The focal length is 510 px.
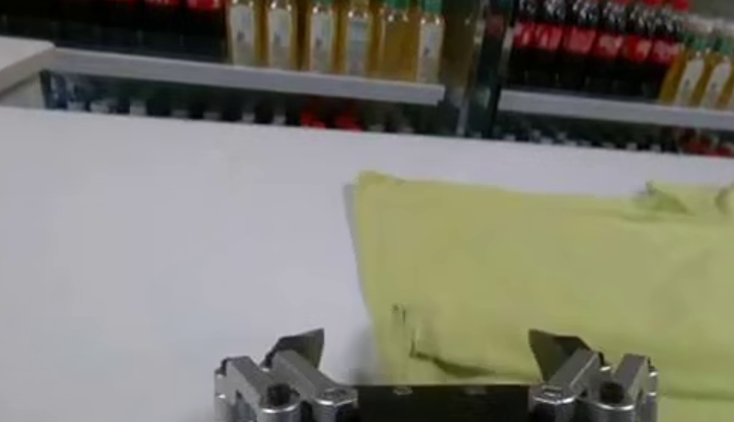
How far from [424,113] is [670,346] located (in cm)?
94.8

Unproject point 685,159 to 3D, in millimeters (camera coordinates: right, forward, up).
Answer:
(388, 588, 62)

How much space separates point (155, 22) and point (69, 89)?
353 mm

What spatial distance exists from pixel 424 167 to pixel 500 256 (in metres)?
0.15

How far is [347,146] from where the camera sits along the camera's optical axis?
501 mm

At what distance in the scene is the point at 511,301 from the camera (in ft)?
1.02

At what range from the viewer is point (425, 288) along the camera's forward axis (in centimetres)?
31.3

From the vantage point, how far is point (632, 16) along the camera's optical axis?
3.451 ft

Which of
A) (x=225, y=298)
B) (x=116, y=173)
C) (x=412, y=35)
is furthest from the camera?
(x=412, y=35)

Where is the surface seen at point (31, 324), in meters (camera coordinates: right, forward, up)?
(-0.164, 0.255, -0.056)

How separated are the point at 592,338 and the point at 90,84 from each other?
1.21 metres

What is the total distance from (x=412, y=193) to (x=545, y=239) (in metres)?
0.11

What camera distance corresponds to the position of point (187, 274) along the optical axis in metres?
0.30

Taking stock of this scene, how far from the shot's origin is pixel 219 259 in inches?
12.55

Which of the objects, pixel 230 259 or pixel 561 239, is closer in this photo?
pixel 230 259

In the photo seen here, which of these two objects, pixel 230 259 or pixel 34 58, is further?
pixel 34 58

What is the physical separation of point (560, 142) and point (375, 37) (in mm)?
553

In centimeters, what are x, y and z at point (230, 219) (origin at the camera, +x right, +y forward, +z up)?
(-9.5, 36.0, -0.6)

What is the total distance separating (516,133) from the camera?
4.273ft

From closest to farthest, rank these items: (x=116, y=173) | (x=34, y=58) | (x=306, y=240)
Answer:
(x=306, y=240) → (x=116, y=173) → (x=34, y=58)

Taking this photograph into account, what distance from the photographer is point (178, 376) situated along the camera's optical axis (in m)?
0.23

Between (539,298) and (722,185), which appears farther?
(722,185)

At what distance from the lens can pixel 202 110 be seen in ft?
3.90
